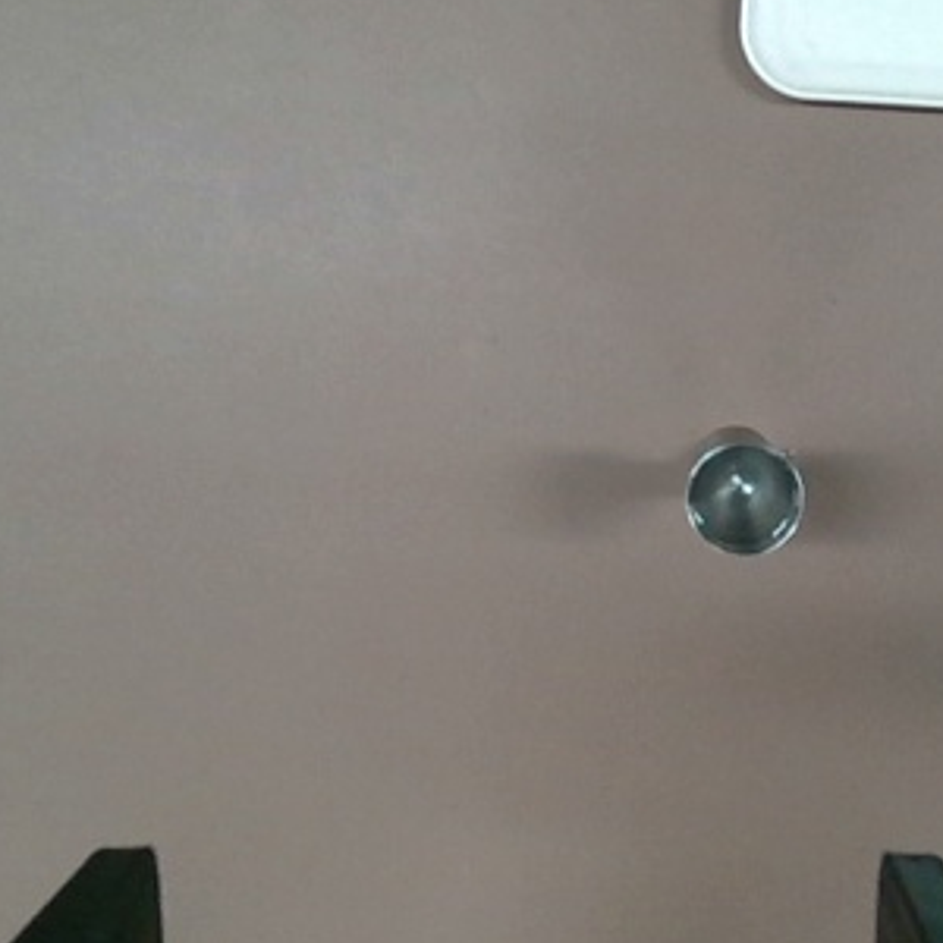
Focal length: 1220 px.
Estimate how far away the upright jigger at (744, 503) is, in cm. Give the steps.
Real size ≈ 6.0 cm
Endpoints: (744, 432), (744, 554)
Apparent size = 554 - 432 = 122 px
Depth = focal length × real size / apparent size = 1220 × 6.0 / 122 = 60.0 cm
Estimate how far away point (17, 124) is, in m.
0.600
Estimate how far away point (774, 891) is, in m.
0.641
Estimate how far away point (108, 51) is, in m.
0.594
